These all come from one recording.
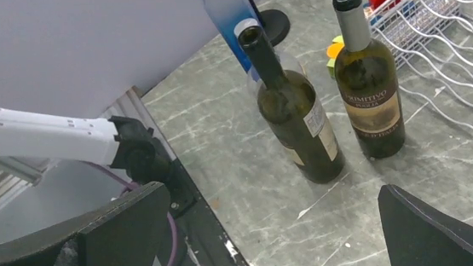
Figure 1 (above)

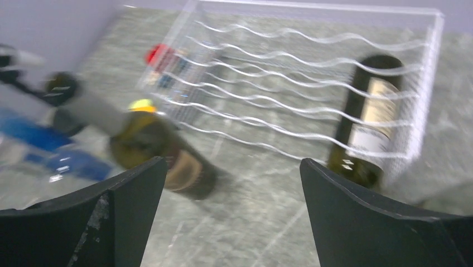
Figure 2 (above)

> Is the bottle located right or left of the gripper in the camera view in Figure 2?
Left
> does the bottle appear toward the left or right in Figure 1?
Right
